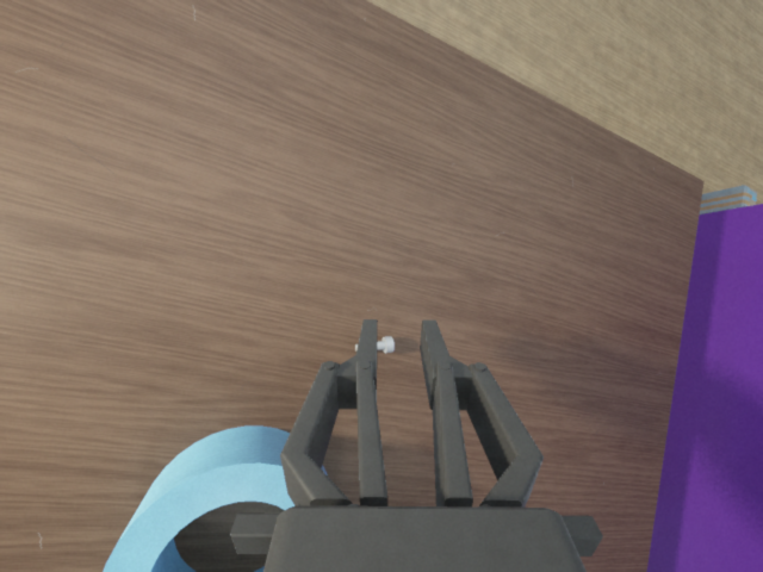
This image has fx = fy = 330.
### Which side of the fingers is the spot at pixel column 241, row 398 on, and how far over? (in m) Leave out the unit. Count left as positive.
0.099

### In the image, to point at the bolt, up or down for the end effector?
down

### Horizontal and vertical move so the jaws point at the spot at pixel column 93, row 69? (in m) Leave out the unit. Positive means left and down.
[0.173, -0.130]

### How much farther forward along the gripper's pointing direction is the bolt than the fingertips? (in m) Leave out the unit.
0.039

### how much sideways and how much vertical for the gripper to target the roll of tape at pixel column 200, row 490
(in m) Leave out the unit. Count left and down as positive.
[0.097, 0.055]

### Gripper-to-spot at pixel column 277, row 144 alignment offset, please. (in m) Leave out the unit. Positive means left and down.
[0.079, -0.090]

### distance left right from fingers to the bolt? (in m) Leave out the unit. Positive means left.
0.008

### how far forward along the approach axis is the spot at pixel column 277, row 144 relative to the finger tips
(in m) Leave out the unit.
0.088

